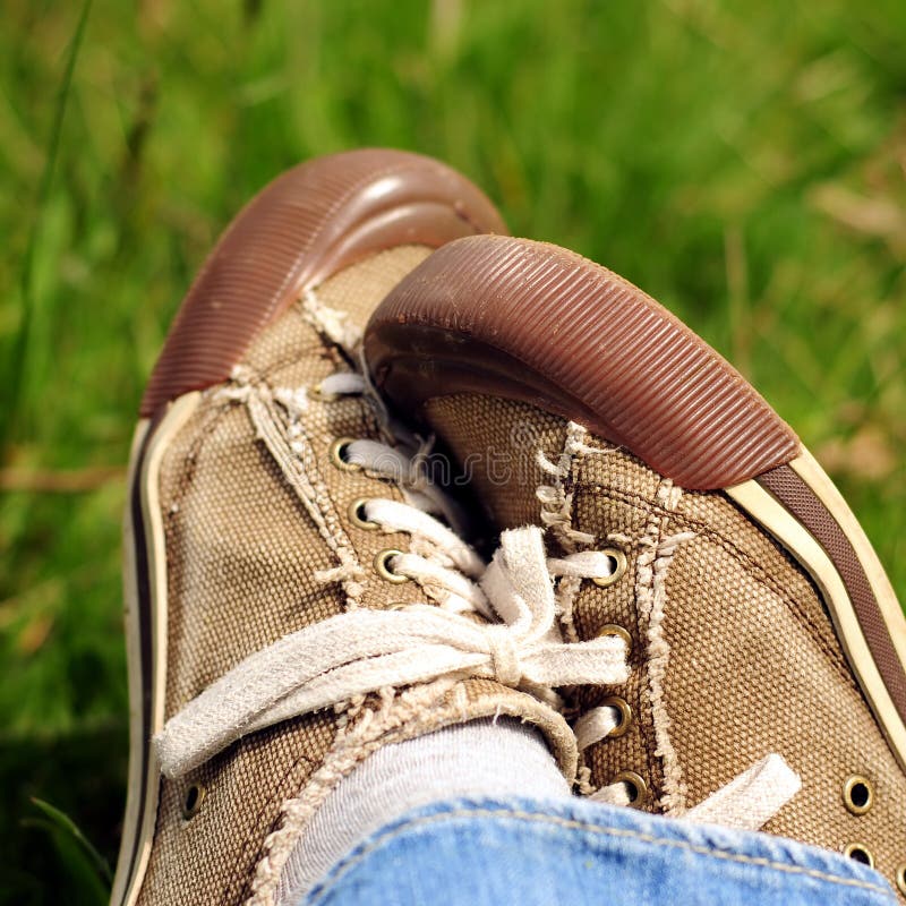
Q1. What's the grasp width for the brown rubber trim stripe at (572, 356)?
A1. ~3.3 centimeters

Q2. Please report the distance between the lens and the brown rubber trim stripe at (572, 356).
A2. ~36.1 centimeters

